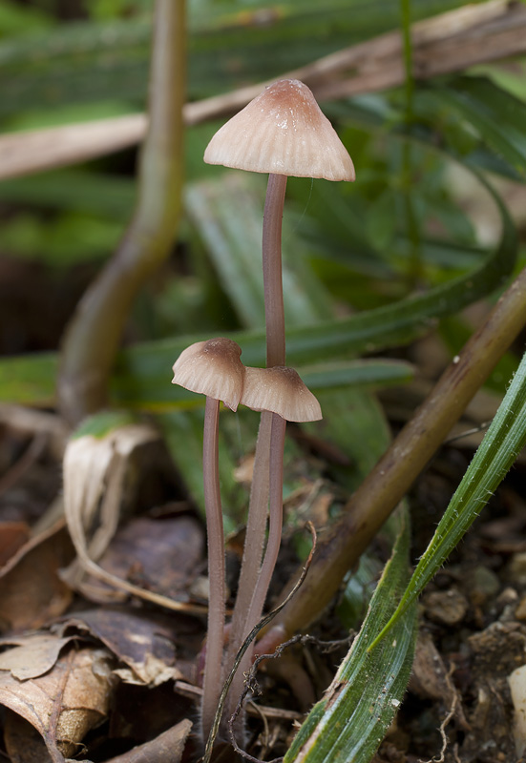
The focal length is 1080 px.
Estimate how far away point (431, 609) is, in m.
0.163
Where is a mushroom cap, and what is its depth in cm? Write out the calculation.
Position in the image: (283, 136)
Edges: (218, 131), (344, 146)
Size in the image = sqrt((344 - 218)^2 + (146 - 131)^2) = 127 px
True size ≈ 1.5 cm
Depth = focal length * true size / size in the image = 1080 * 1.5 / 127 = 12.8 cm
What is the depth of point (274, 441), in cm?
13.9
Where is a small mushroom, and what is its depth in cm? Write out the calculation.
Position in the image: (218, 385)
Edges: (206, 734), (212, 340)
Size in the image = sqrt((212 - 206)^2 + (734 - 340)^2) = 394 px
True size ≈ 5.0 cm
Depth = focal length * true size / size in the image = 1080 * 5.0 / 394 = 13.7 cm
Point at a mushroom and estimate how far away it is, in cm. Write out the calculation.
Position in the image: (281, 155)
Edges: (228, 661), (285, 79)
Size in the image = sqrt((285 - 228)^2 + (661 - 79)^2) = 585 px
True size ≈ 7.0 cm
Depth = focal length * true size / size in the image = 1080 * 7.0 / 585 = 12.9 cm
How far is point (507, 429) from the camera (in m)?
0.137
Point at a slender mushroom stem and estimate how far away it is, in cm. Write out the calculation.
Position in the image: (263, 447)
Edges: (229, 714), (283, 176)
Size in the image = sqrt((283 - 229)^2 + (714 - 176)^2) = 541 px
True size ≈ 7.2 cm
Depth = focal length * true size / size in the image = 1080 * 7.2 / 541 = 14.4 cm
